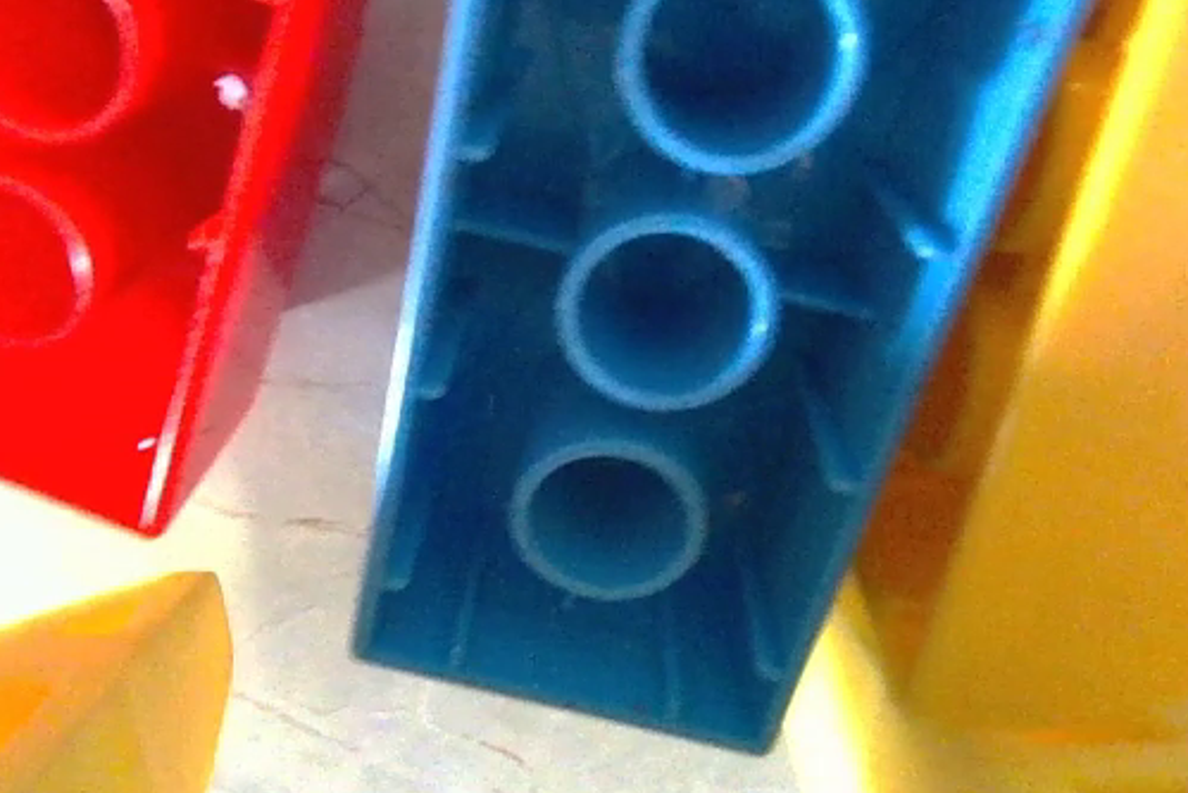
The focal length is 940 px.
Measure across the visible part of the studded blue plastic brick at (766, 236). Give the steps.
Physical span ≈ 2.9 cm
Edges: (429, 175), (970, 273)
Span in pixels = √((970 - 429)² + (273 - 175)²) = 550 px
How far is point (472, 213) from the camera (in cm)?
6.1
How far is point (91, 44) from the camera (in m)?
0.06
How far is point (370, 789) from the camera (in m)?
0.11
